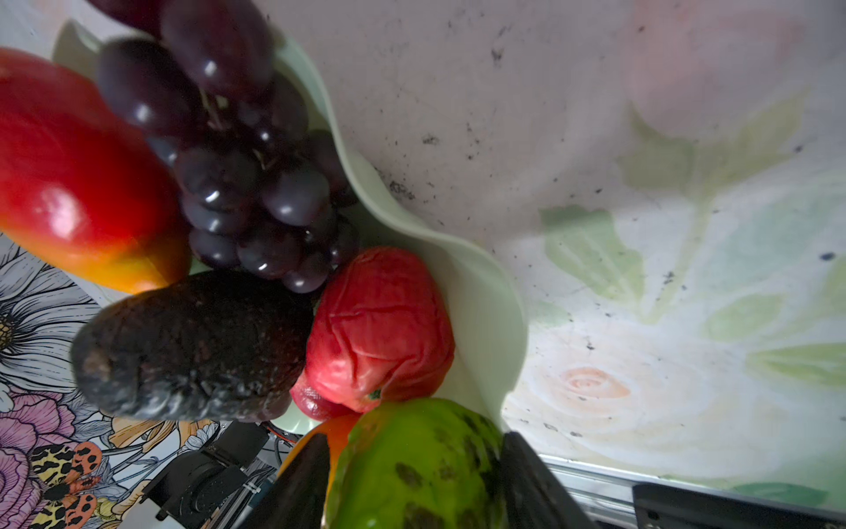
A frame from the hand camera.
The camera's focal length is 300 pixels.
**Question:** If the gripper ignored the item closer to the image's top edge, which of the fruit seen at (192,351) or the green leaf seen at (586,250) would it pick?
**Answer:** The fruit.

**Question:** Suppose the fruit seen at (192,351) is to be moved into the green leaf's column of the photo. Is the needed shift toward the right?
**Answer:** Yes.

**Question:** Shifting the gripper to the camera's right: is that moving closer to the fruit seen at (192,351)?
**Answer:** No.

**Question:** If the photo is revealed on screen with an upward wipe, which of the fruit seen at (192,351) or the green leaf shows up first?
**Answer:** The fruit.

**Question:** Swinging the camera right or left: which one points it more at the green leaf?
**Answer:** Right.

